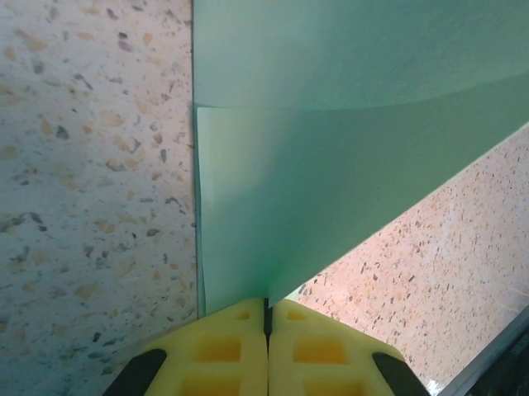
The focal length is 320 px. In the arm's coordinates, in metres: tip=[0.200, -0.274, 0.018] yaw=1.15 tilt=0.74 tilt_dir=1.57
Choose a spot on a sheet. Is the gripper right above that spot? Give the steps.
Sheet: pixel (331, 165)
Going straight down, the gripper lands at: (252, 304)
Gap right in the picture ≈ 0.031 m
Gap up in the picture ≈ 0.041 m
Picture right, in the arm's axes = (cos(yaw), sin(yaw)) = (cos(1.15), sin(1.15)) = (0.408, 0.913)
Picture up, in the arm's axes = (-sin(yaw), cos(yaw)) = (-0.913, 0.408)
Move = gap right * picture right + gap up * picture up = 0.031 * (0.408, 0.913) + 0.041 * (-0.913, 0.408) = (-0.025, 0.045) m
Goal = tip + move = (0.200, -0.274) + (-0.025, 0.045) = (0.175, -0.229) m
Distance to move = sqrt((-0.025)^2 + 0.045^2) = 0.051 m
Lined up (within 0.02 m)? 0.051 >= 0.02, so no
